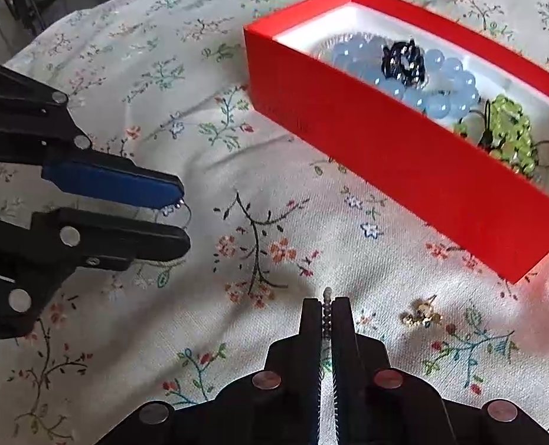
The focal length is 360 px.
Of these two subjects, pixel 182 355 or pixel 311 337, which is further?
pixel 182 355

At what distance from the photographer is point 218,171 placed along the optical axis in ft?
0.60

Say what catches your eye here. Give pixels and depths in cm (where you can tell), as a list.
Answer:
- pale blue bead bracelet [444,84]
- small gold earring [420,311]: 13.5 cm
- red open box [415,172]: 14.5 cm

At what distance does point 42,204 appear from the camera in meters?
0.19

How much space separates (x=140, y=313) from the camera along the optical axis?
149 mm

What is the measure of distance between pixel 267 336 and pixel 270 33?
15.5cm

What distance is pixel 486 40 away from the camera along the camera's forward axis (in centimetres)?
15.6

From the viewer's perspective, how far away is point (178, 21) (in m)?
0.30

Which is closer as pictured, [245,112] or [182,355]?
[182,355]

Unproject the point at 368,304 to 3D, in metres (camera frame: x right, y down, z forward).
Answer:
(0.037, 0.033, 0.139)

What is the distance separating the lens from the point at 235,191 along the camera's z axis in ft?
0.58

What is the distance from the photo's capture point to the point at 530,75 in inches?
5.79

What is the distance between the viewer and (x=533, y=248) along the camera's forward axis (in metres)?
0.12

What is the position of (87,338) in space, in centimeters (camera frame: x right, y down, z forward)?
(-8.6, 5.1, 14.3)

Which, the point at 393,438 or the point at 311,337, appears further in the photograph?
the point at 311,337

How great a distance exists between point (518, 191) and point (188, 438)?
0.13 metres

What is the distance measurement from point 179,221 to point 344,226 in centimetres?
7.9

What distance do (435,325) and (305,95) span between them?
12.0cm
